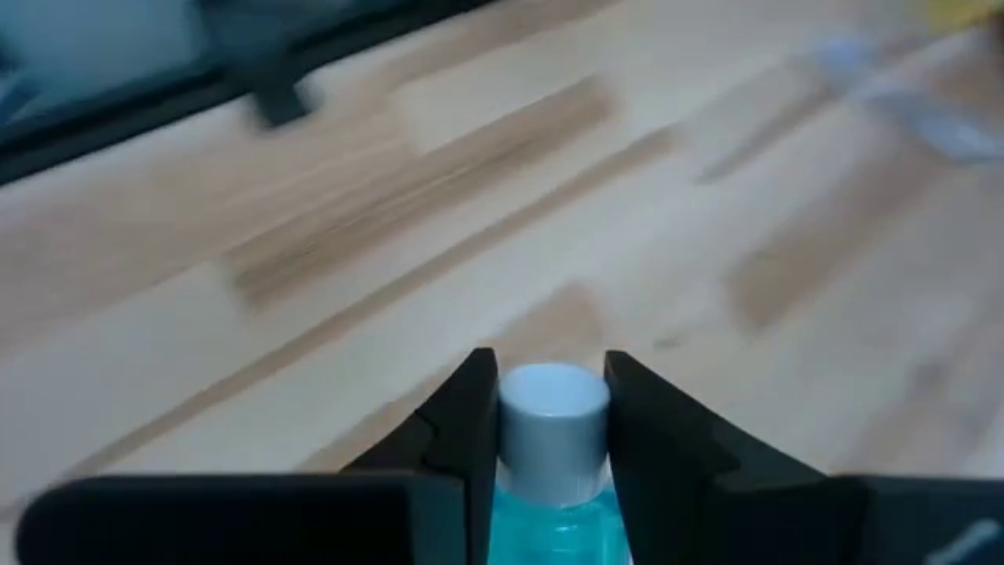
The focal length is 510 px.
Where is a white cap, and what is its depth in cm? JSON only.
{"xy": [552, 393], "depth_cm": 8.9}
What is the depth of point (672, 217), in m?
0.267
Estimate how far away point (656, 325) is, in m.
0.255
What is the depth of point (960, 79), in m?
0.371
